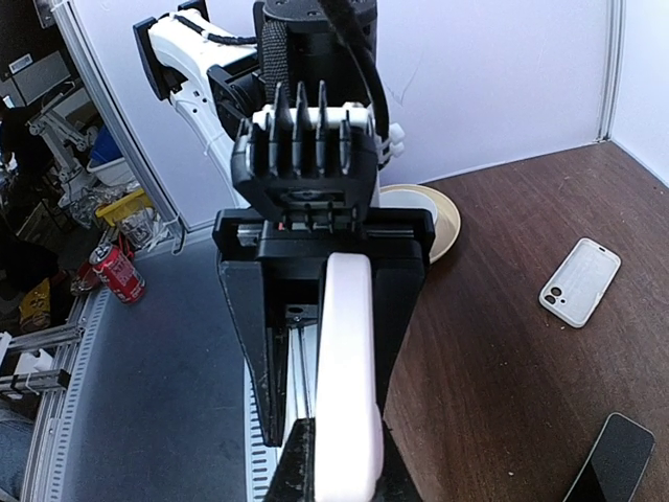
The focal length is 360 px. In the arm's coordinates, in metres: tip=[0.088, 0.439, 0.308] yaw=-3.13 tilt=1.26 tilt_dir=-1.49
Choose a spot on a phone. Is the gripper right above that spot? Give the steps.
Phone: at (609, 476)
Spot straight below the gripper: (345, 438)
Gap right in the image ≈ 0.216 m
Gap up in the image ≈ -0.011 m
Image right, in the arm's axes = (cos(yaw), sin(yaw)) = (cos(-3.13), sin(-3.13)) = (-1.000, -0.012)
Image up, in the arm's axes = (-sin(yaw), cos(yaw)) = (0.012, -1.000)
Move = gap right × image right + gap up × image up = 0.216 × (-1.000, -0.012) + (-0.011) × (0.012, -1.000) = (-0.216, 0.008) m
Target = tip + move = (0.088, 0.439) + (-0.216, 0.008) = (-0.128, 0.447) m
Distance to move = √((-0.216)² + 0.008²) = 0.216 m
Lined up (within 0.02 m)? 0.216 ≥ 0.02, so no
